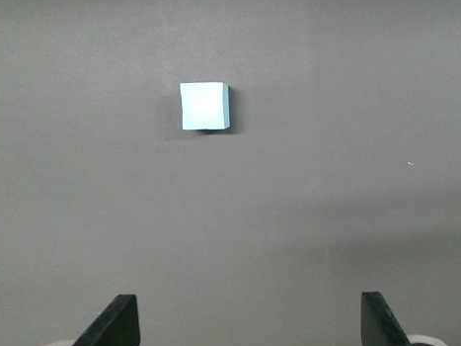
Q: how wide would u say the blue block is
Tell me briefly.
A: Best guess: 6.2 centimeters.
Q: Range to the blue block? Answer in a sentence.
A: It's about 51.2 centimeters away.
